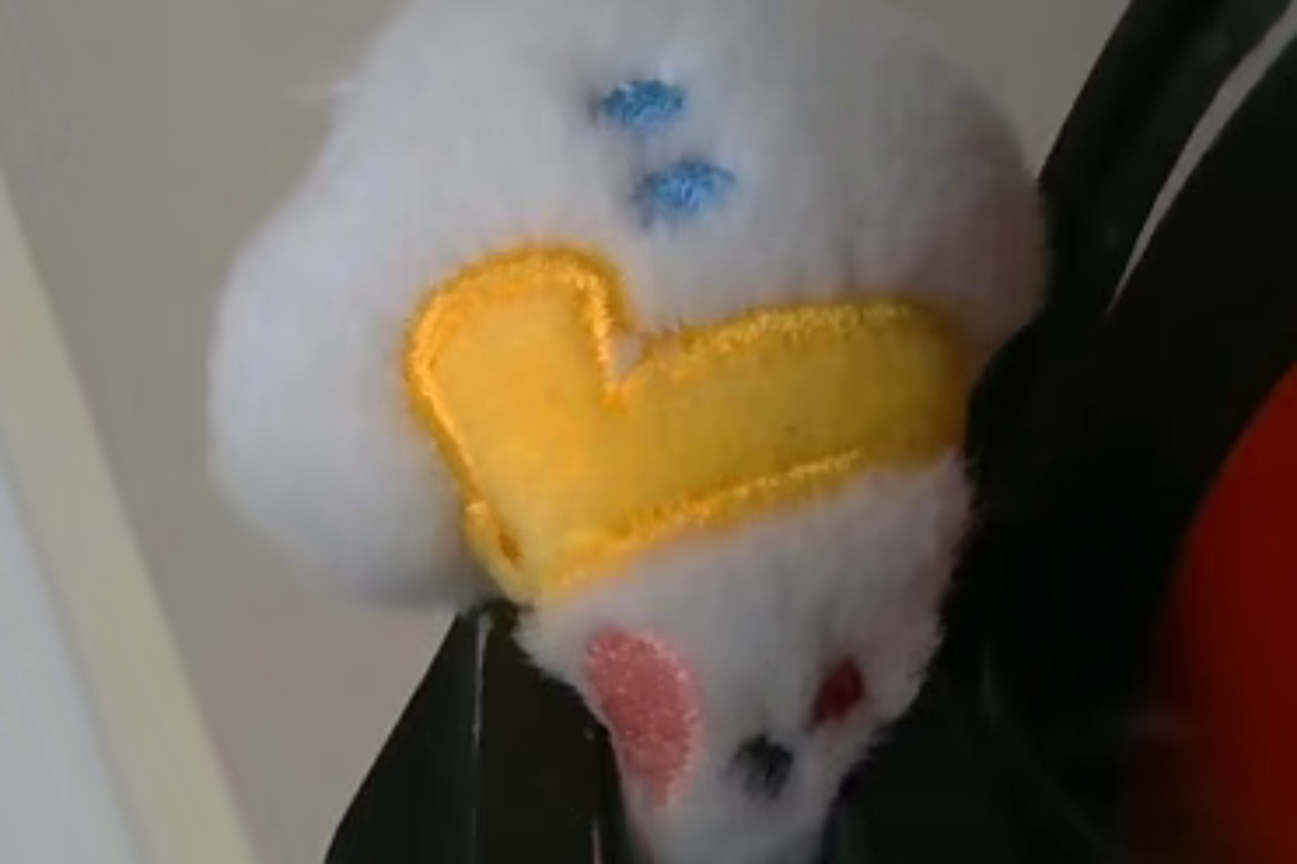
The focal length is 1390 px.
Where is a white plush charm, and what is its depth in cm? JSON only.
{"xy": [613, 302], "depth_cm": 6.9}
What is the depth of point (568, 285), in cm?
7.0
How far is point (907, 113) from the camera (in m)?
0.074
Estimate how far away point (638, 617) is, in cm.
6.8
